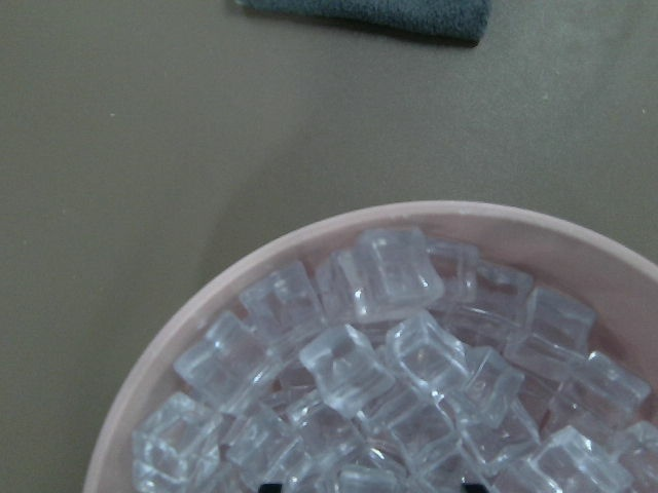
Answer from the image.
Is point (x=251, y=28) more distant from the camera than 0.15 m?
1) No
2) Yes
2
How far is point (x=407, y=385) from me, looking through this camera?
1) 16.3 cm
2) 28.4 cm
1
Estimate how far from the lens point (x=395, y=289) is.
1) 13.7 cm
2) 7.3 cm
1
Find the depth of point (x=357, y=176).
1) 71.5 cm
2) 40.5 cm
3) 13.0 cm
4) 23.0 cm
4
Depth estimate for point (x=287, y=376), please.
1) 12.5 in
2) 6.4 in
2
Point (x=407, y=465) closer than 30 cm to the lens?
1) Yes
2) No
1
